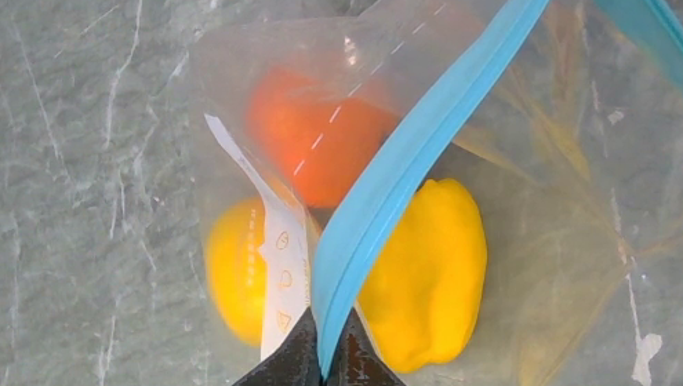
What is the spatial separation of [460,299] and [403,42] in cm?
14.5

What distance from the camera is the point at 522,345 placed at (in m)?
0.326

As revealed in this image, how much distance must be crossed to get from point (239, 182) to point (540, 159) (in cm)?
17.0

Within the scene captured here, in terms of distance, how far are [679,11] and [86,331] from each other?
15.20 inches

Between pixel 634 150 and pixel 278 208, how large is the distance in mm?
189

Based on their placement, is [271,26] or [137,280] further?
[137,280]

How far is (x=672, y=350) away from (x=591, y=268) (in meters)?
0.064

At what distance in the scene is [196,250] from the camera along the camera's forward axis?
1.178 feet

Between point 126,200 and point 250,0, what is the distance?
139mm

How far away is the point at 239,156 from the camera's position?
350mm

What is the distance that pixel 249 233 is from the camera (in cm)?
28.5

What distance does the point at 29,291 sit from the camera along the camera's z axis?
0.381 meters

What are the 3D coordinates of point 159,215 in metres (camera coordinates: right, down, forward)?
(-0.109, 0.014, 0.362)

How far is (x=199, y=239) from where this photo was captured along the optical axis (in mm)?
358

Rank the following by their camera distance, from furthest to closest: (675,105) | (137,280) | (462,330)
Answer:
(137,280)
(675,105)
(462,330)

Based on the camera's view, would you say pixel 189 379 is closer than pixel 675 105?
No

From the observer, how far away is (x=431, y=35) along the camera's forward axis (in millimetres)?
327

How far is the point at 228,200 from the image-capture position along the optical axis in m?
0.354

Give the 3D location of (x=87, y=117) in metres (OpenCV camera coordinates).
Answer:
(-0.153, -0.045, 0.368)

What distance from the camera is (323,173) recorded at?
10.96 inches

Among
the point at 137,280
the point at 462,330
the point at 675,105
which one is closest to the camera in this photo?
the point at 462,330

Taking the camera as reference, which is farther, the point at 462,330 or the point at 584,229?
the point at 584,229

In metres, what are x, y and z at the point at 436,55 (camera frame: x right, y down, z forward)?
(0.052, -0.073, 0.327)
